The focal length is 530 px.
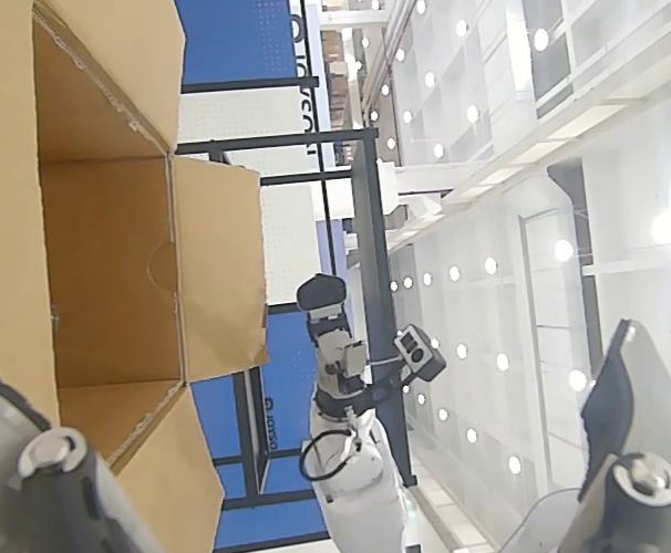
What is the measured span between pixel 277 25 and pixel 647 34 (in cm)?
308.1

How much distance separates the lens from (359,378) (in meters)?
0.599

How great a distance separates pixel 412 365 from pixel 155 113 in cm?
38.3

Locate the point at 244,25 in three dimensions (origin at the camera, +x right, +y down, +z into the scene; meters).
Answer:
(-0.555, -1.524, 3.293)

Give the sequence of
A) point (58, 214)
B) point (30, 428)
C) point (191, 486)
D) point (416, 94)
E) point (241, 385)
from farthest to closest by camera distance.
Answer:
point (416, 94) → point (241, 385) → point (58, 214) → point (191, 486) → point (30, 428)

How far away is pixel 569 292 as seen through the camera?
531.2 centimetres

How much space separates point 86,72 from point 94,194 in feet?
0.760

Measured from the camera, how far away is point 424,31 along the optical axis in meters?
6.340

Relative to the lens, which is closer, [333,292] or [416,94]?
[333,292]

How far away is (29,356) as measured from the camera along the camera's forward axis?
0.205 meters

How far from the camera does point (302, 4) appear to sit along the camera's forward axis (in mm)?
3404

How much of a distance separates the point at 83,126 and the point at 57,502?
0.397 m

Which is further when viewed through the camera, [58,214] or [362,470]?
[362,470]

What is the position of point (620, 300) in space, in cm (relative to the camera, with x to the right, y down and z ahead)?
(262.5, 21.5, 473.6)

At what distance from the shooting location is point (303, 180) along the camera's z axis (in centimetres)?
155.3

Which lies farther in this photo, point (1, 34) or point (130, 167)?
point (130, 167)

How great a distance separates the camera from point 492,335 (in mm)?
6226

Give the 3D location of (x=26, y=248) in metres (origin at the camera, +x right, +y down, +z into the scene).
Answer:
(-0.121, -0.011, 0.211)

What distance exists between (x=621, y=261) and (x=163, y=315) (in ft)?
16.388

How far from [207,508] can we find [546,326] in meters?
5.639

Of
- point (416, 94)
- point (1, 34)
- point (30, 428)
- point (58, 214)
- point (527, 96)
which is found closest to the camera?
point (30, 428)

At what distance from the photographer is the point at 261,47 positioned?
10.853ft

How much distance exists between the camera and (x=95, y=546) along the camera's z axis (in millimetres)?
74
